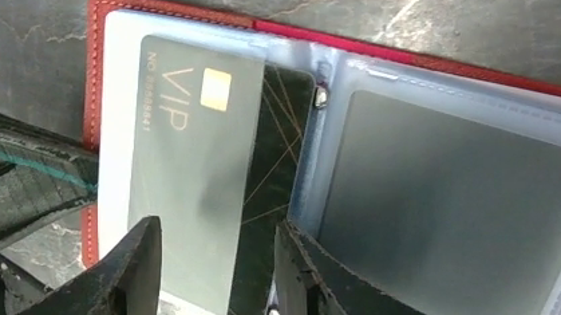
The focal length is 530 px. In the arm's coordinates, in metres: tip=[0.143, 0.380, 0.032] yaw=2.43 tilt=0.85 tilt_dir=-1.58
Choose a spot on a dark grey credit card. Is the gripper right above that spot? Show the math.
Dark grey credit card: pixel (200, 154)
Where the gripper would land: (236, 220)
Gap right in the picture ≈ -0.012 m
Gap up in the picture ≈ 0.019 m
Picture right, in the arm's axes = (cos(yaw), sin(yaw)) = (cos(2.43), sin(2.43)) = (-0.757, 0.653)
Picture up, in the arm's axes = (-sin(yaw), cos(yaw)) = (-0.653, -0.757)
Move = gap right × picture right + gap up × picture up = -0.012 × (-0.757, 0.653) + 0.019 × (-0.653, -0.757) = (-0.003, -0.022) m
New position = tip + move = (0.143, 0.380) + (-0.003, -0.022) = (0.140, 0.358) m
Distance to move = √((-0.003)² + (-0.022)²) = 0.022 m
Lined up (within 0.02 m)? 0.022 ≥ 0.02, so no
